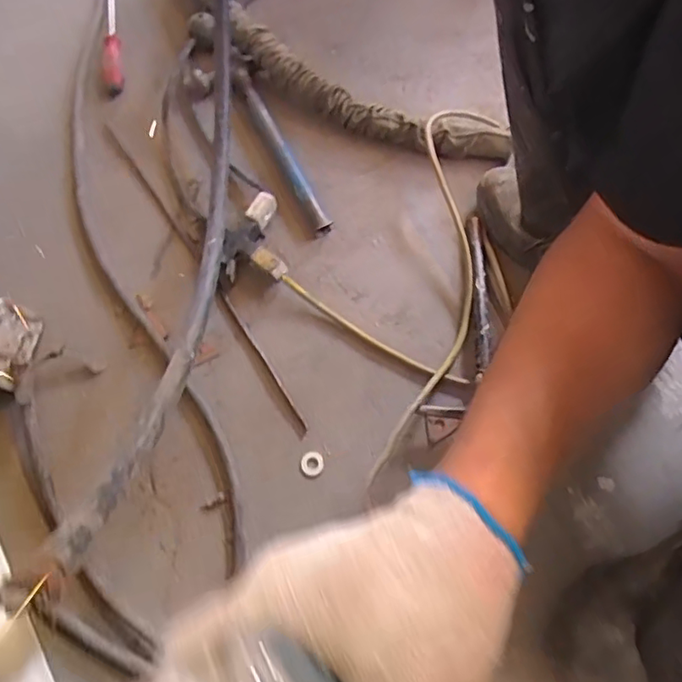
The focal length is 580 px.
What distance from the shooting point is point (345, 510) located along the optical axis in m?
0.581

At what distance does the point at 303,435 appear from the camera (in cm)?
60.4

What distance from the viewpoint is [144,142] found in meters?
0.731

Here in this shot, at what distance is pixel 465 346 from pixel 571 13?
373mm

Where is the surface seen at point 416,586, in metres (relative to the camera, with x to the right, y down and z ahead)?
(0.026, 0.085, 0.208)

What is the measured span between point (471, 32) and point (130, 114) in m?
0.499

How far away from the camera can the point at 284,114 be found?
75.4cm

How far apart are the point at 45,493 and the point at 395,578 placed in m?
0.486

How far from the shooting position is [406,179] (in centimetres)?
73.1

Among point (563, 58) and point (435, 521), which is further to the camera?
point (563, 58)

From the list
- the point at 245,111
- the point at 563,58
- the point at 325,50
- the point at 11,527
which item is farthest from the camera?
the point at 325,50

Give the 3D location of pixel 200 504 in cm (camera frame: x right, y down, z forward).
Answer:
(-13.9, 16.1, 57.9)

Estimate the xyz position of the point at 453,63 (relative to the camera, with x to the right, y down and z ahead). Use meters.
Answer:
(0.159, -0.393, 0.796)

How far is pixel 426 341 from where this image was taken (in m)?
0.638

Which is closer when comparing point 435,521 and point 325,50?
point 435,521

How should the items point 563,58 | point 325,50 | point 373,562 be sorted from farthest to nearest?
1. point 325,50
2. point 563,58
3. point 373,562

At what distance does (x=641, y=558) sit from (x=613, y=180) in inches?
13.99

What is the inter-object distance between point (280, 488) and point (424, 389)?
0.178 meters

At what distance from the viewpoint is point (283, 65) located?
77.3 centimetres

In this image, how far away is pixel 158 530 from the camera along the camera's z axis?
57.0 centimetres

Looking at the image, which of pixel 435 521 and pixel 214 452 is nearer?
pixel 435 521

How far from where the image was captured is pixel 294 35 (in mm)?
865

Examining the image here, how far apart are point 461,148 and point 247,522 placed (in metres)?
0.506
